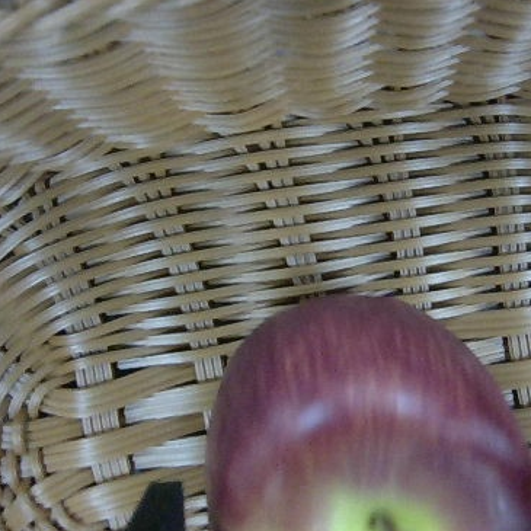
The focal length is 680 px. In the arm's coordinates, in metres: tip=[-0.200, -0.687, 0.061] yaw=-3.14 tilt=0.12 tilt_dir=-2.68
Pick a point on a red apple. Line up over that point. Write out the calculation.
Red apple: at (370, 464)
Going straight down, the gripper lands at: (375, 496)
Offset right in the image ≈ -0.006 m
Offset up in the image ≈ 0.018 m
Image right, in the arm's axes = (cos(yaw), sin(yaw)) = (cos(-3.14), sin(-3.14)) = (-1.000, -0.002)
Image up, in the arm's axes = (-sin(yaw), cos(yaw)) = (0.002, -1.000)
Move = offset right × image right + offset up × image up = -0.006 × (-1.000, -0.002) + 0.018 × (0.002, -1.000) = (0.006, -0.018) m
Target = tip + move = (-0.200, -0.687) + (0.006, -0.018) = (-0.194, -0.705) m
Distance to move = √(0.006² + (-0.018)²) = 0.019 m
Lined up before moving (within 0.02 m)? 0.019 < 0.02, so yes
